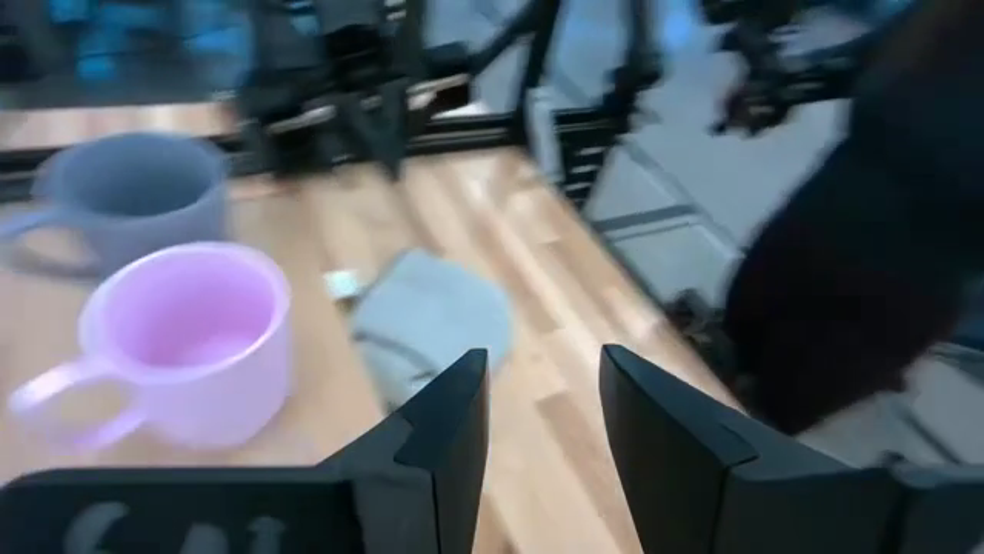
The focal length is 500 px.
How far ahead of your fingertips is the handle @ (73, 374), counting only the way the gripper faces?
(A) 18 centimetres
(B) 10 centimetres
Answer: B
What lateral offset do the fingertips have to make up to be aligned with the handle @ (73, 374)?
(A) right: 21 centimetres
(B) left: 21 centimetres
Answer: B
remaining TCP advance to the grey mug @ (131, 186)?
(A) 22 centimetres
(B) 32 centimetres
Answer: A
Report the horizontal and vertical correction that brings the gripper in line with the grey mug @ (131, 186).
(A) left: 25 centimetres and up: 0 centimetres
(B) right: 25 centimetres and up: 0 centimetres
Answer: A
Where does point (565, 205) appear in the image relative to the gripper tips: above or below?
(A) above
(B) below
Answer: A
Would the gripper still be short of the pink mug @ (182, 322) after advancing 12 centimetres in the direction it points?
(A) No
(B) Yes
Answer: B
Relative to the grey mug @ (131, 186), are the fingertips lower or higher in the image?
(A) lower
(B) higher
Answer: A
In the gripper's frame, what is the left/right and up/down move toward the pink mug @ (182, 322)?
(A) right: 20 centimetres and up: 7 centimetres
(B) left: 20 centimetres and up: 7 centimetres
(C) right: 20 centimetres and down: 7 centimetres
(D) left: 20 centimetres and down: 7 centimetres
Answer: D
